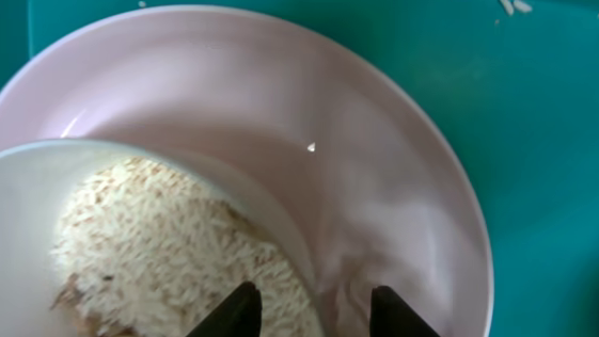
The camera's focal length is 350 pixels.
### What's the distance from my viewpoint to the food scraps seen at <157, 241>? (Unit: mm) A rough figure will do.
118 mm

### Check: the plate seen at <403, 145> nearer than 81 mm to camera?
Nope

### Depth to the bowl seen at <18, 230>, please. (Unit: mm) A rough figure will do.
118 mm

